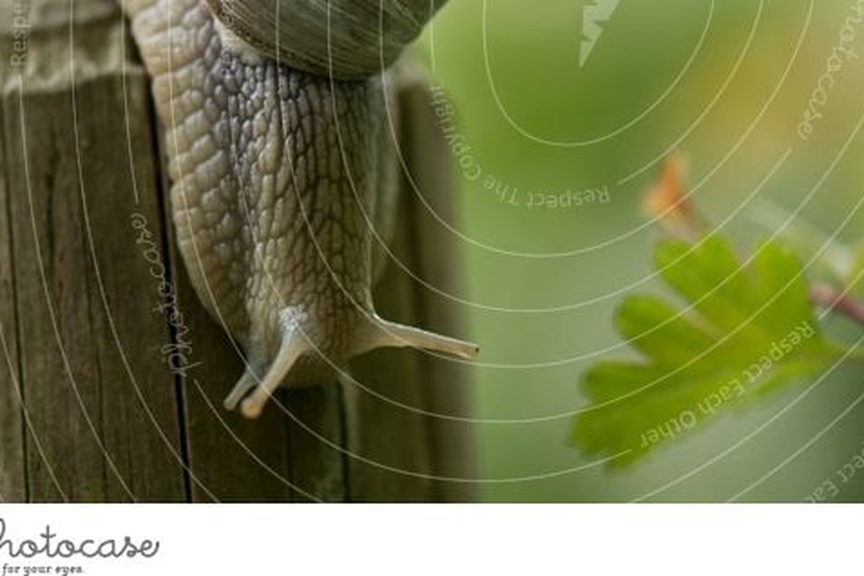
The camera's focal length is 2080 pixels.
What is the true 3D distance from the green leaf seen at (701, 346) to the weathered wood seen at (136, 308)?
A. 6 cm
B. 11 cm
A.

